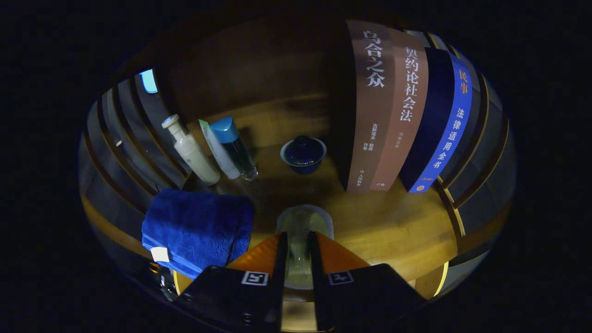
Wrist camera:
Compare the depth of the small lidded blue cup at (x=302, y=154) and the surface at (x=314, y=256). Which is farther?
the small lidded blue cup at (x=302, y=154)
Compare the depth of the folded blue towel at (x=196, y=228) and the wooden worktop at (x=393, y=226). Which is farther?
the wooden worktop
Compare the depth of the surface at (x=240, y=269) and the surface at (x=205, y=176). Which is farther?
the surface at (x=205, y=176)
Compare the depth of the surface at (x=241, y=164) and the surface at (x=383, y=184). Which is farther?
the surface at (x=241, y=164)
